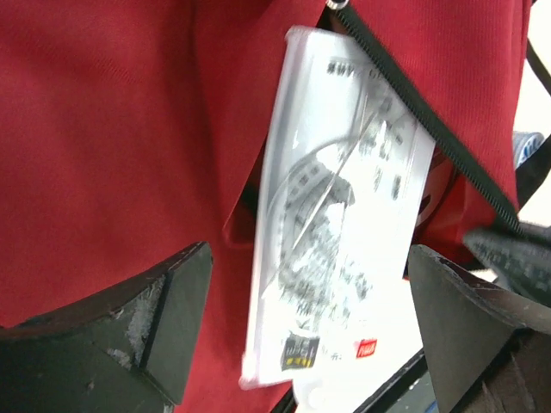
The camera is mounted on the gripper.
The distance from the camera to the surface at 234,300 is 7.8 inches.
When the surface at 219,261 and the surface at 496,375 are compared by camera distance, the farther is the surface at 219,261.
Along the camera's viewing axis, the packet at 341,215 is 6.7 inches out.
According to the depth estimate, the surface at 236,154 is 6.3 inches from the camera.
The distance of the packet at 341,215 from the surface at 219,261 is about 2.6 inches.
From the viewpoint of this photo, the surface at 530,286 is 6.0 inches away.
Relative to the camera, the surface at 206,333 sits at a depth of 7.7 inches.
